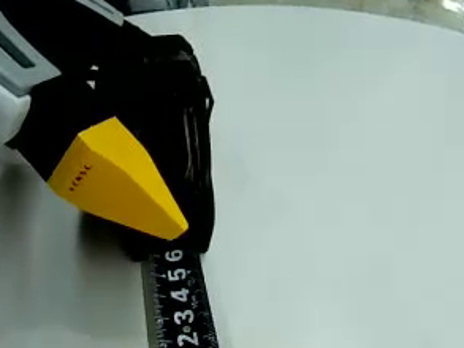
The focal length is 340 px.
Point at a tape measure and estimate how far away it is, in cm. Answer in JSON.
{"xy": [171, 274], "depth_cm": 14.0}
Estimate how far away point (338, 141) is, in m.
0.22
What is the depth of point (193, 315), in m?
0.12
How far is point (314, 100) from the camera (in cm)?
25.6
